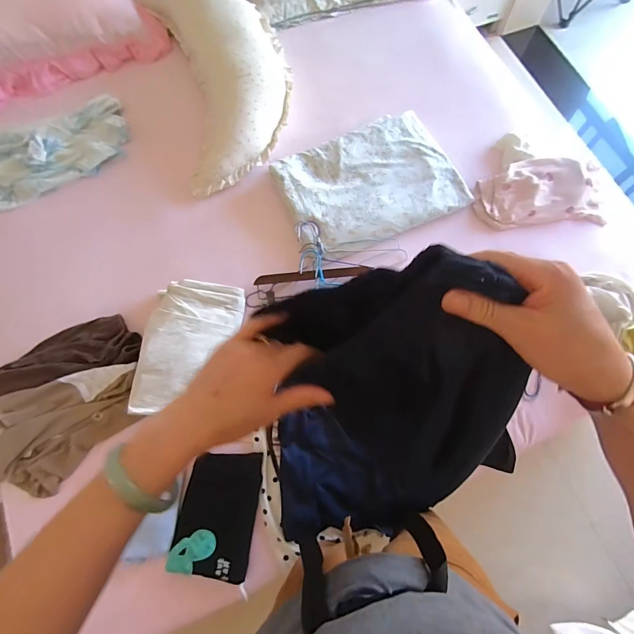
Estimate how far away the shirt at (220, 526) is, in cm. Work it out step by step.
Edge pixels: (229, 453), (206, 578)
Real size ≈ 27.7 cm
Size in pixels = sqrt((229 - 206)^2 + (578 - 453)^2) = 127 px
Focal length ≈ 360 px
Depth = focal length * real size / size in pixels = 360 * 27.7 / 127 = 78.5 cm
